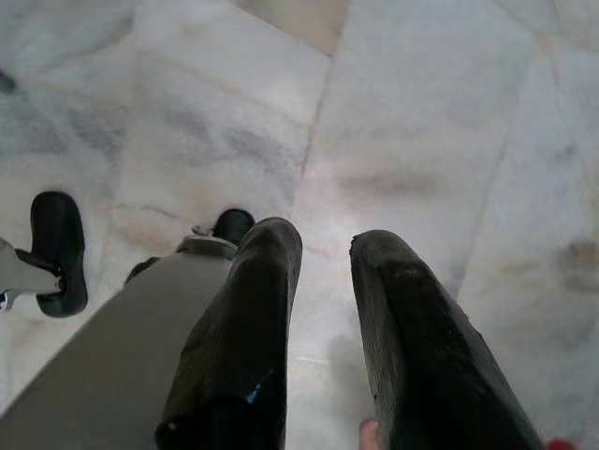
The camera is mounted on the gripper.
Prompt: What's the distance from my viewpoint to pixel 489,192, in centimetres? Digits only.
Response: 65.6

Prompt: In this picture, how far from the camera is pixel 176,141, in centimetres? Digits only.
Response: 60.5

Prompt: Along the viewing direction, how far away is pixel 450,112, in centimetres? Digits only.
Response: 63.7

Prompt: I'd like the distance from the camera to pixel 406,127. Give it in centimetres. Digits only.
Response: 63.2

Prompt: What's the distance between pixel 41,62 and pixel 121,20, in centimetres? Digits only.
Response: 13.7

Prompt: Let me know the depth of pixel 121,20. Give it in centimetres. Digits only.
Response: 57.8

